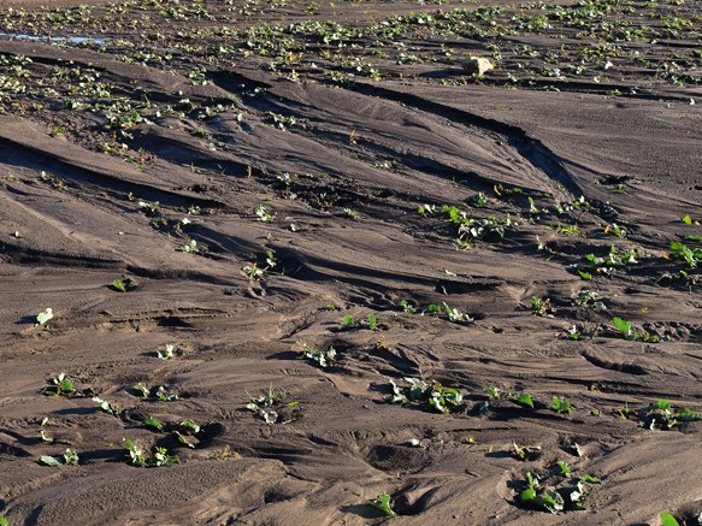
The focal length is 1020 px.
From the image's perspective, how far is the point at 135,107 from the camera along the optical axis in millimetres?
13108

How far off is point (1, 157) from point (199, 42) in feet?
20.5

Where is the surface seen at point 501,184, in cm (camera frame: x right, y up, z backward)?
(164, 85, -1107)

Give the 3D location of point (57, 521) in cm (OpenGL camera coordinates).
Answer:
(-152, -134, -527)

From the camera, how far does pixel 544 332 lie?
7.84 m

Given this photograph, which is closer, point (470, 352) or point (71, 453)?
point (71, 453)

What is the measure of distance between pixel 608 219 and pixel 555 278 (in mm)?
1862

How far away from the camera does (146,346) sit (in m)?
7.41

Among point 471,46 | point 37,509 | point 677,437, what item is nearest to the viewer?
point 37,509

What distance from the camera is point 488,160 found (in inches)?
459

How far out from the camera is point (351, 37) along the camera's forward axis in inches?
683

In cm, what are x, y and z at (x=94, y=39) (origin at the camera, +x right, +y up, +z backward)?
(-437, 381, -1729)

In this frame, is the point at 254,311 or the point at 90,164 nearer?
the point at 254,311

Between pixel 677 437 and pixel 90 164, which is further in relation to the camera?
pixel 90 164

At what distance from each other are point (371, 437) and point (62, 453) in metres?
1.84

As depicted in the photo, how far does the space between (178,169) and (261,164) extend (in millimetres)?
924

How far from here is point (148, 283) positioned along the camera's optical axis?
27.9 ft

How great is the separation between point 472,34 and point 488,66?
295 centimetres

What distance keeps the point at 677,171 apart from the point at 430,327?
510cm

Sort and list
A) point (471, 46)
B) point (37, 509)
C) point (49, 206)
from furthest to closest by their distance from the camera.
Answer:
1. point (471, 46)
2. point (49, 206)
3. point (37, 509)

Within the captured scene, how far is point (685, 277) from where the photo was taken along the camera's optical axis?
887 cm

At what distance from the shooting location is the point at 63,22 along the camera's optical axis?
1870 centimetres

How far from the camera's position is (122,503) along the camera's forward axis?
543cm
